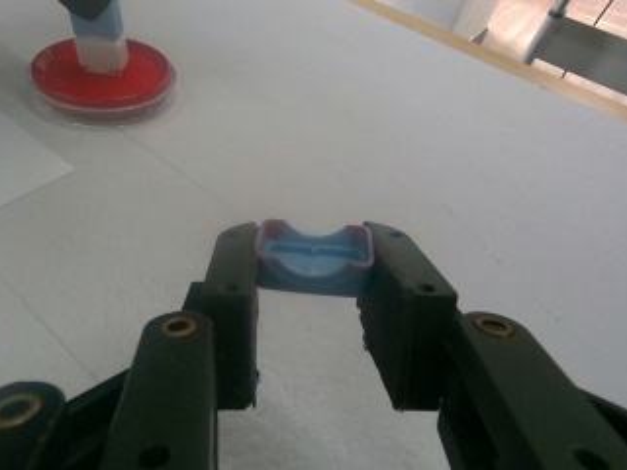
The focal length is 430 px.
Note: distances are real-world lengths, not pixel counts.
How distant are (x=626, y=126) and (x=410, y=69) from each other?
0.172 meters

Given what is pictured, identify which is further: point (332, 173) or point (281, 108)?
point (281, 108)

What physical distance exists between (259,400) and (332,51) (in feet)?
0.911

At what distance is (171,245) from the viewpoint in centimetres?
17.6

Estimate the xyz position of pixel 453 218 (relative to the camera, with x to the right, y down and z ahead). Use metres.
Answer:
(0.072, -0.009, 0.230)

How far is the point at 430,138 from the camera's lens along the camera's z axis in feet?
0.913

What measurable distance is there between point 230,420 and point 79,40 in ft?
0.662

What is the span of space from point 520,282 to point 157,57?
0.232 m

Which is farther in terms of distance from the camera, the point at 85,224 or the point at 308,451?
the point at 85,224

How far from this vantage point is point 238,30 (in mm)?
328

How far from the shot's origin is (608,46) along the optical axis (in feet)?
4.662

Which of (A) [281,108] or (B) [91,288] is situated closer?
(B) [91,288]

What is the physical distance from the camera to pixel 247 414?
0.452ft

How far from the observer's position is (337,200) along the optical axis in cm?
21.9

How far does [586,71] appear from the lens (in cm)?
148.1

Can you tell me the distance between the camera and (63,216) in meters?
0.173

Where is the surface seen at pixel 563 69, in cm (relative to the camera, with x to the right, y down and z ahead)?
(83.0, -55.4, 150.3)

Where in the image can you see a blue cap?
[314, 259]
